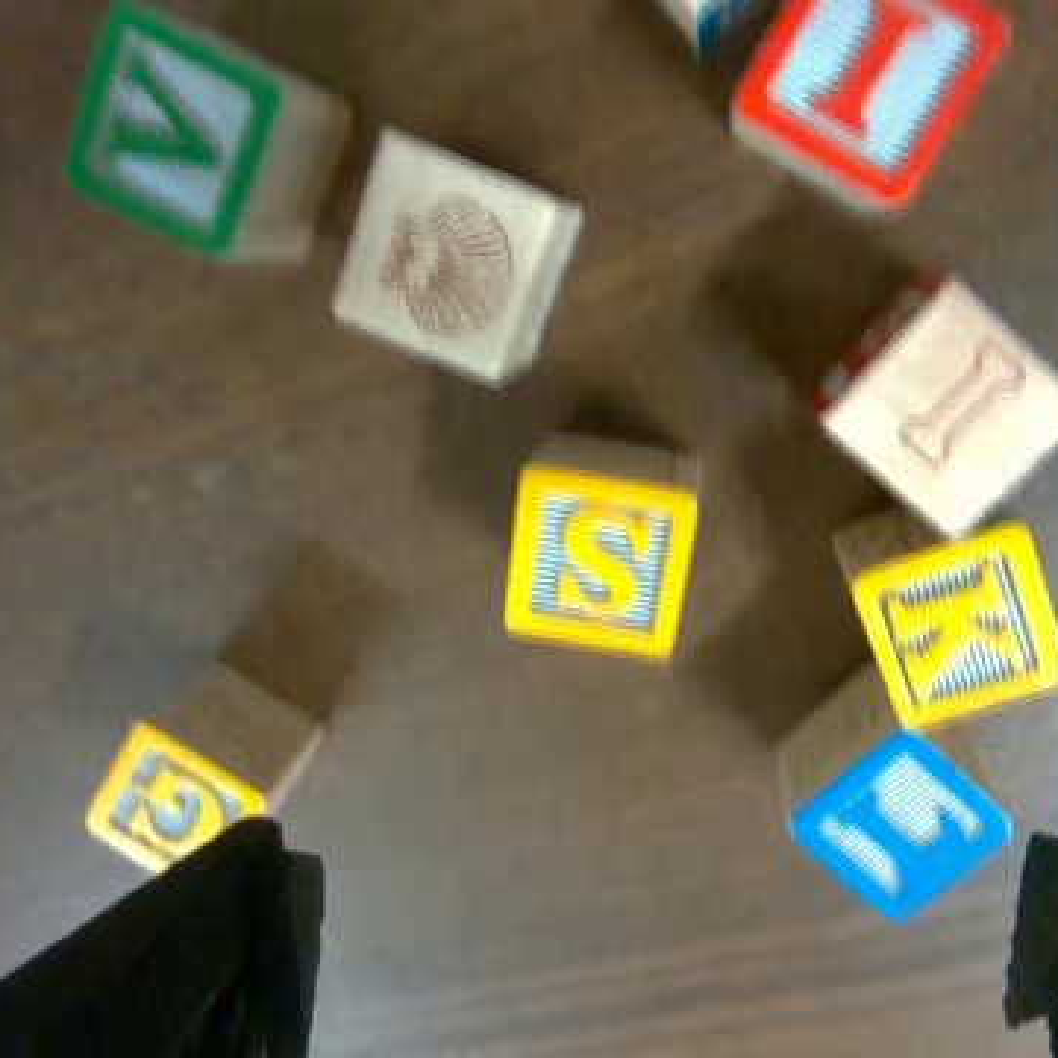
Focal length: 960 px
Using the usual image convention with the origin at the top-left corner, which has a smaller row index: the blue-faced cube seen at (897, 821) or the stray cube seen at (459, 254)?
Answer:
The stray cube
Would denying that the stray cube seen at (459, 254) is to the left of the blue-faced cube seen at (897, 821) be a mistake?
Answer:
Yes
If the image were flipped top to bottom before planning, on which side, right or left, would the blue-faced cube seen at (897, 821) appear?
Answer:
Right
